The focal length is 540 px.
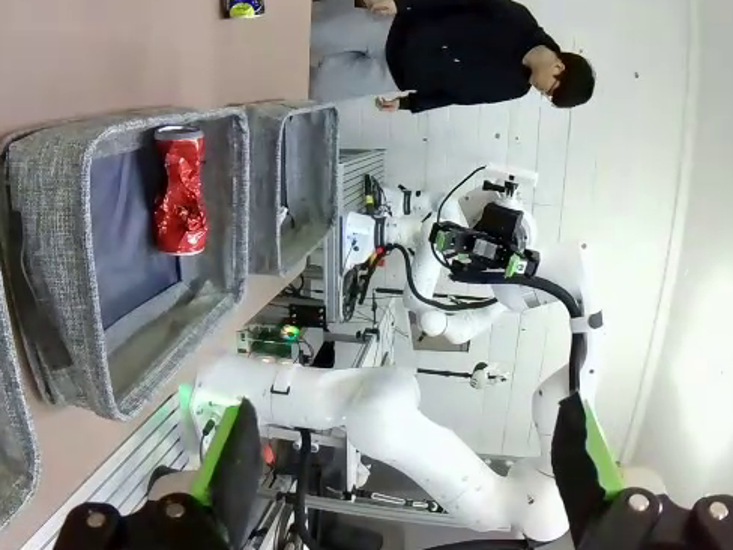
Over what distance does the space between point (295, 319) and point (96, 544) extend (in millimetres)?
2124

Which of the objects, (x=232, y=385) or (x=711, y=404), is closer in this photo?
(x=232, y=385)

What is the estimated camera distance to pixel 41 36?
1.115ft

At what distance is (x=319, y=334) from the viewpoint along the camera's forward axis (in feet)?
8.05

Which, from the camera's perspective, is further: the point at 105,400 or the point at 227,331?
the point at 227,331

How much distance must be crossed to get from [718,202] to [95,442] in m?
3.16

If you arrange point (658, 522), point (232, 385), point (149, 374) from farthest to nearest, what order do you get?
point (232, 385), point (149, 374), point (658, 522)

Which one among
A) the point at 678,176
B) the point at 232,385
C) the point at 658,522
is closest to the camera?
the point at 658,522

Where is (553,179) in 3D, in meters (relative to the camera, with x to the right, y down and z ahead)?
(1.197, -0.611, 3.325)

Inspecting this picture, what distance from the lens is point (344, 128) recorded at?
11.556 feet

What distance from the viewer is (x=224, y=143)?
567 millimetres

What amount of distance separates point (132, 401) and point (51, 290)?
120 millimetres

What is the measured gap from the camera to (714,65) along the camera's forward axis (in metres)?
2.60

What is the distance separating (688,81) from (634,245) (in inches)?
45.33

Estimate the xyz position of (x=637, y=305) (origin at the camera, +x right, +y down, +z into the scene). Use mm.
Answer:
(1824, 210, 3365)

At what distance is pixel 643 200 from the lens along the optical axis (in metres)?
3.20

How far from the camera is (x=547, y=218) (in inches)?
133.44

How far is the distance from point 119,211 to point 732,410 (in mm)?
2784

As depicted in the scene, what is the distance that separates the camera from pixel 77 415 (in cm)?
43.2

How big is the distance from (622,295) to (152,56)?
3490 millimetres

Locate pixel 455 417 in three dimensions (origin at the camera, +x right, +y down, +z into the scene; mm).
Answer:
(649, 1035, 3854)

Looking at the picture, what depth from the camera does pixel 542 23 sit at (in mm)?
3090

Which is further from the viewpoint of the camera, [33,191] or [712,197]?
[712,197]
